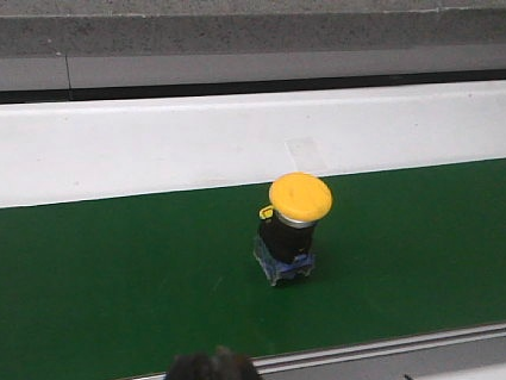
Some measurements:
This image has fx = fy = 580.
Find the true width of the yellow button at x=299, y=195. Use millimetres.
37 millimetres.
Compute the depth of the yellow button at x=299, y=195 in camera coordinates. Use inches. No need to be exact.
13 inches.
